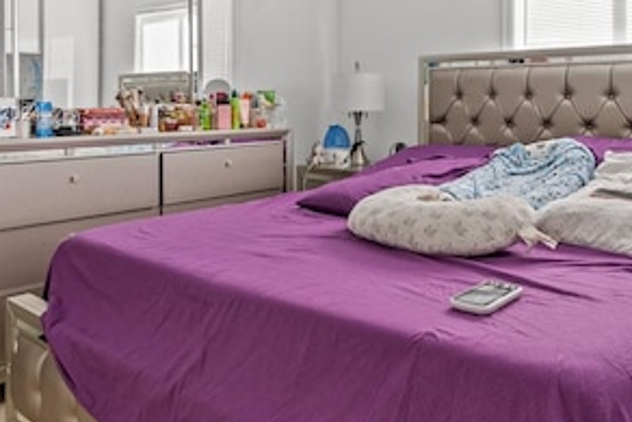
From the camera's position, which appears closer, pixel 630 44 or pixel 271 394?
pixel 271 394

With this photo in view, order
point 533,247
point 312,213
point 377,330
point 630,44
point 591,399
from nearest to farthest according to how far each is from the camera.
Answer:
point 591,399
point 377,330
point 533,247
point 312,213
point 630,44

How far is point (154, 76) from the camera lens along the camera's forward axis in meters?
3.39

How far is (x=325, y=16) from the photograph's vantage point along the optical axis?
3976 millimetres

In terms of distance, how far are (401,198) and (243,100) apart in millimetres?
1921

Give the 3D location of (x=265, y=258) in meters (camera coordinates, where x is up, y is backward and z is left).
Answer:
(-0.10, -1.54, 0.10)

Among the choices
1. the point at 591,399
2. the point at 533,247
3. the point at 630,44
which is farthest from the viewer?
the point at 630,44

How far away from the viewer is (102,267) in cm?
175

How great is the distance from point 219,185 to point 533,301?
2.24 meters

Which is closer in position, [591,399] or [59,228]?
[591,399]

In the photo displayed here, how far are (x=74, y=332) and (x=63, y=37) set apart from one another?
180 cm

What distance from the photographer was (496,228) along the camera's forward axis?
1424 millimetres

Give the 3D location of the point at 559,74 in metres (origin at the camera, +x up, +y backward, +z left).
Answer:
(0.64, -2.69, -1.15)

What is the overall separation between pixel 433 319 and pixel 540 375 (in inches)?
9.8

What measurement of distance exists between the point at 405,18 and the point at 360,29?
38cm

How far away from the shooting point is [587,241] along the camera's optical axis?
4.71 ft

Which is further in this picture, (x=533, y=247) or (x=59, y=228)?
(x=59, y=228)

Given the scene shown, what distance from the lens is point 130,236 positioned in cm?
182

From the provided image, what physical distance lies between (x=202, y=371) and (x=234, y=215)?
0.77 m

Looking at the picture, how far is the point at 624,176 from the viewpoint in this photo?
1836mm

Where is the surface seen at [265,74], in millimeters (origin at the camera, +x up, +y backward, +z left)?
(826, -3753, 283)

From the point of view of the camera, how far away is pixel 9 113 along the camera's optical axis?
106 inches

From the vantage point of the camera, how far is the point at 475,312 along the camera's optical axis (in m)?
1.06
